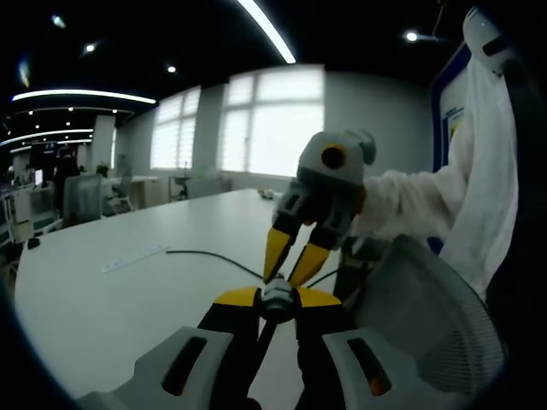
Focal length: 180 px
The z-distance from the camera to pixel (x=176, y=189) is 3.0 metres.
From the viewpoint of this photo, pixel (x=379, y=217) is 0.3 metres away.
In this photo, of pixel (x=124, y=152) and pixel (x=173, y=166), the more distant one is pixel (x=124, y=152).
In this image, the depth of pixel (x=261, y=256) is roughly 0.6 metres.
